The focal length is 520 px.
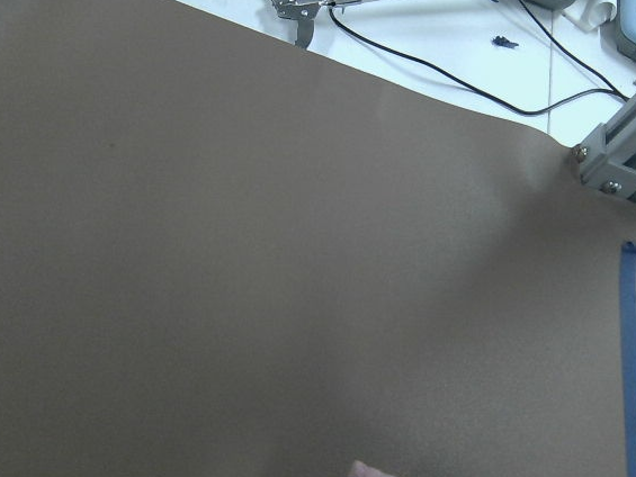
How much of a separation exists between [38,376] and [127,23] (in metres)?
0.203

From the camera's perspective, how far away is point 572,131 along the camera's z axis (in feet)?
1.638

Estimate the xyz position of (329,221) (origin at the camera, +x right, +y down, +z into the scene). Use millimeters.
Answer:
(6, -9, 262)

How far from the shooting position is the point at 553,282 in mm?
271

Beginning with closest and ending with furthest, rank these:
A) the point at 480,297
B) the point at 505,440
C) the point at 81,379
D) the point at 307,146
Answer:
the point at 81,379
the point at 505,440
the point at 480,297
the point at 307,146

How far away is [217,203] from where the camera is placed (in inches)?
10.01

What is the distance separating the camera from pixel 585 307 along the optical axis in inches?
10.52

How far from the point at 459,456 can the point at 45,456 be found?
0.519ft

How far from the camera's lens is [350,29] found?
507mm

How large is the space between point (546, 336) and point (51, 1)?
323 millimetres

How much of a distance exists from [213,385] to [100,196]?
4.04 inches

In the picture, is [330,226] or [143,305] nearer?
[143,305]

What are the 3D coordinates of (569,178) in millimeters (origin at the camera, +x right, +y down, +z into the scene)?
(150, -36, 310)

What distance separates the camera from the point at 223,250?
24.2cm

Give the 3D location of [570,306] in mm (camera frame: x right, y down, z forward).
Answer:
(129, 35, 266)

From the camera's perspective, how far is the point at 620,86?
1.831 ft

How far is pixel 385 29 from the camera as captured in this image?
51.8cm

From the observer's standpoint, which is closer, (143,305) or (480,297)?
(143,305)

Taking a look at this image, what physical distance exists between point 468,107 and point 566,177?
0.646 feet

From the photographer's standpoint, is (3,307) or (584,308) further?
(584,308)

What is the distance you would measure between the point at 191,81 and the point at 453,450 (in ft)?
0.745

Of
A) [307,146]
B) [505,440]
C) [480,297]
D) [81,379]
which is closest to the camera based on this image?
[81,379]

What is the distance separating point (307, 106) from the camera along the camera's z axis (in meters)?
0.299
